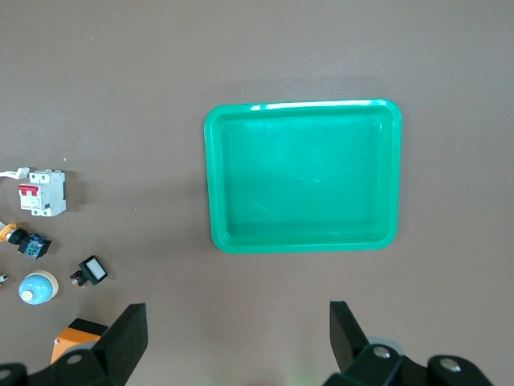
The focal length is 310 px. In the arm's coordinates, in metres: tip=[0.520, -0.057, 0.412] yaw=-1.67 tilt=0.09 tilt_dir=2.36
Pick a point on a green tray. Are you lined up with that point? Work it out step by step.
Green tray: at (303, 173)
Going straight down, the gripper lands at: (262, 185)
Offset right in the image ≈ 0.075 m
Offset up in the image ≈ 0.022 m
Image right, in the arm's axes = (cos(yaw), sin(yaw)) = (cos(-1.67), sin(-1.67)) = (-0.099, -0.995)
Image up, in the arm's axes = (-sin(yaw), cos(yaw)) = (0.995, -0.099)
Move = offset right × image right + offset up × image up = 0.075 × (-0.099, -0.995) + 0.022 × (0.995, -0.099) = (0.014, -0.077) m
Goal = tip + move = (0.520, -0.057) + (0.014, -0.077) = (0.534, -0.134) m
Length of the move = √(0.014² + (-0.077)²) = 0.078 m
Lined up (within 0.02 m)? 0.078 ≥ 0.02, so no
